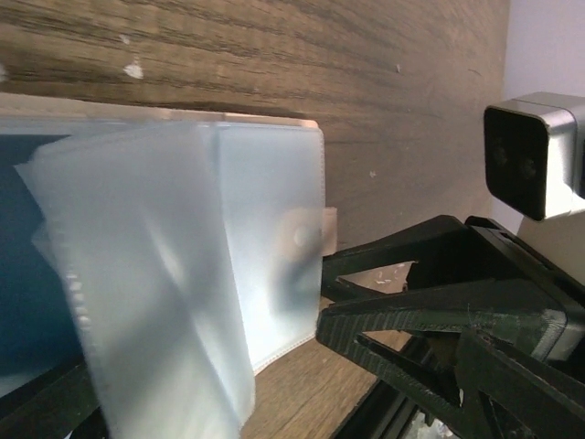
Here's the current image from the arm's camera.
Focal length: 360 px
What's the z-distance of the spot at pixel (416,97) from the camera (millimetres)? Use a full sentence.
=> The camera sees the spot at pixel (416,97) at a depth of 274 millimetres.
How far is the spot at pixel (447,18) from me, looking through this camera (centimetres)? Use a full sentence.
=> Looking through the camera, the spot at pixel (447,18) is about 31.3 centimetres away.
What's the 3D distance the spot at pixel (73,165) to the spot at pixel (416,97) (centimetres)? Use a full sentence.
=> Measured in 3D, the distance from the spot at pixel (73,165) to the spot at pixel (416,97) is 25.9 centimetres.
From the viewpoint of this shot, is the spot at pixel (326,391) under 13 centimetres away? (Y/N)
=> N
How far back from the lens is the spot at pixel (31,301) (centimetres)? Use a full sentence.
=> The spot at pixel (31,301) appears at a camera distance of 8.0 centimetres.
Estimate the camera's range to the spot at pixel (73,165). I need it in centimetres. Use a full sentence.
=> The spot at pixel (73,165) has a depth from the camera of 7.0 centimetres.
